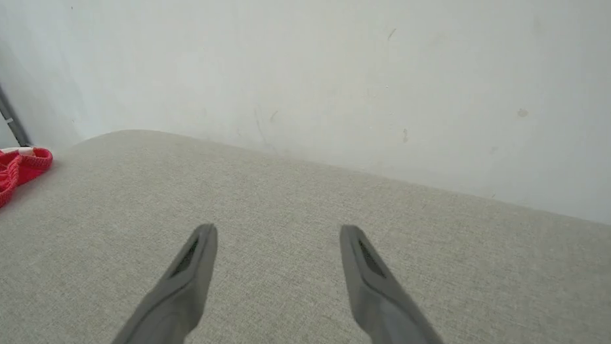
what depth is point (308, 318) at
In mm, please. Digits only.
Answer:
186
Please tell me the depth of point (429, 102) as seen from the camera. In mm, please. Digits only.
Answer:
417
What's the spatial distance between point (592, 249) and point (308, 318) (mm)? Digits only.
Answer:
217
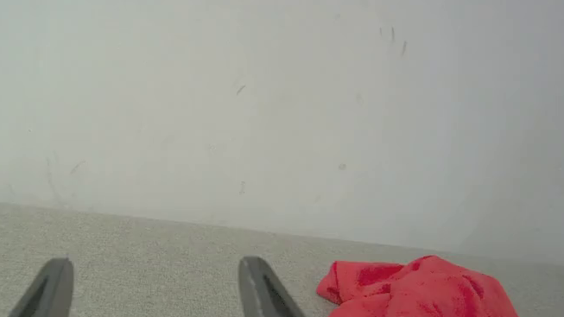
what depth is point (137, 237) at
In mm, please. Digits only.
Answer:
373
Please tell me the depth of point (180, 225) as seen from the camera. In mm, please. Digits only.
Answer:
420
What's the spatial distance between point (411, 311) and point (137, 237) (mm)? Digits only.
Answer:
236
